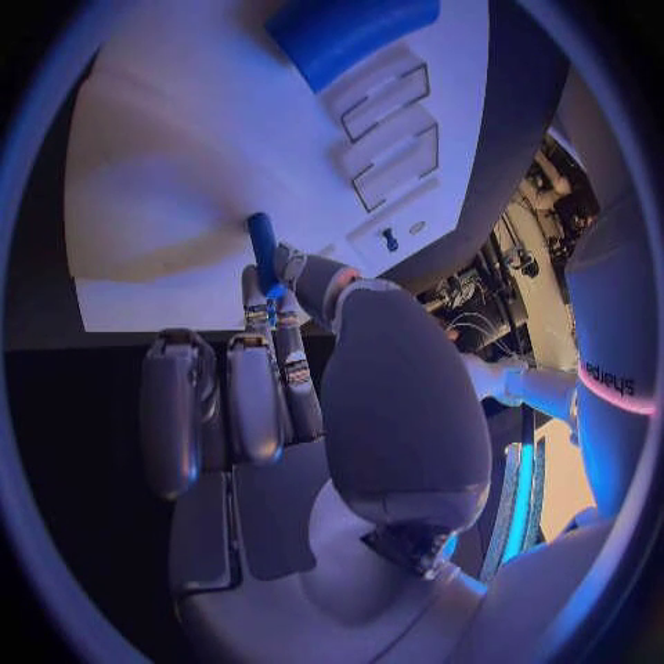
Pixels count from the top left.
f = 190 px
Along the camera's viewing axis, pixel (188, 151) is 6.3 cm out.
Pixel (353, 233) and pixel (234, 223) differ in depth, and the closer of them is pixel (234, 223).
The vector from pixel (234, 223) to pixel (298, 188) has a length of 5.1 cm.
